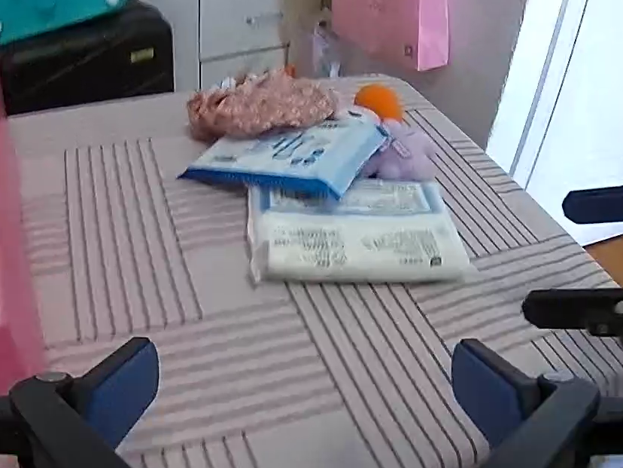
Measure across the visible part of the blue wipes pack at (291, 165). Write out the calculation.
Real size ≈ 12.0 cm
Edges: (218, 183), (386, 144)
Size in pixels = √((386 − 218)² + (183 − 144)²) = 172 px
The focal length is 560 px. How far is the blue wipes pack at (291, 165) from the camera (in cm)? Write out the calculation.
Distance = focal length × real size ÷ size in pixels = 560 × 12.0 ÷ 172 = 39.1 cm
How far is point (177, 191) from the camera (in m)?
0.398
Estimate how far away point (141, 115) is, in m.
0.472
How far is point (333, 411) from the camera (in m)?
0.271
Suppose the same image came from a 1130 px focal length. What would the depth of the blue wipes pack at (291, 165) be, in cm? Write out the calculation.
Distance = focal length × real size ÷ size in pixels = 1130 × 12.0 ÷ 172 = 78.8 cm
